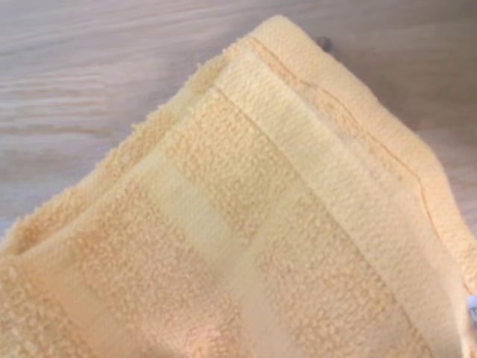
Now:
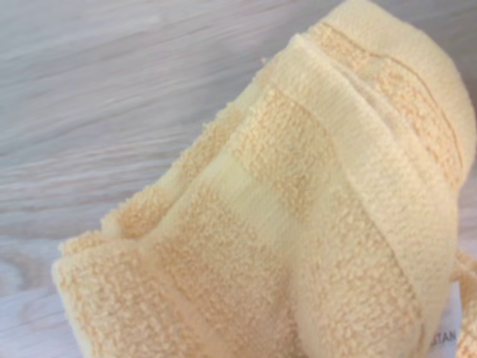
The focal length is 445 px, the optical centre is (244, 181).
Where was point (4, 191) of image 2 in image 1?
out of view
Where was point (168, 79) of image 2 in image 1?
[89, 19]
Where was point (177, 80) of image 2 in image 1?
[98, 21]
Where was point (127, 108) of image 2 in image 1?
[42, 43]
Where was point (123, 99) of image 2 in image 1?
[39, 34]
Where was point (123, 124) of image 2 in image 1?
[37, 58]
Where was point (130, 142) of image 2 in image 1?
[42, 78]
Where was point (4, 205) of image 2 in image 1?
out of view
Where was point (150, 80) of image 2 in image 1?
[69, 18]
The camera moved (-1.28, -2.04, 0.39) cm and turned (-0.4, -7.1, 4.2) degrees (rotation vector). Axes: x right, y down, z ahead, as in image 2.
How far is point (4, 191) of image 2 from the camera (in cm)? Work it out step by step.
In image 1: out of view, so can't triangulate
Depth ~ 17.2 cm
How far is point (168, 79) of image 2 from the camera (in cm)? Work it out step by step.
In image 1: (89, 19)
Lens distortion: small
Without the rotation = (89, 19) rotated by (0.4, 7.1, -4.2) degrees = (137, 31)
Shift in y = 31 - 79 = -48 px
Pixels from centre = 31 - 181 = -150 px
Depth = (focal length * move down - pixels from centre * move ahead) / shift = (445 * (-2.04) - (-150) * 0.39) / (-48) = (-907.8 - (-58.5)) / (-48) = -849.3 / (-48) = 17.7 cm
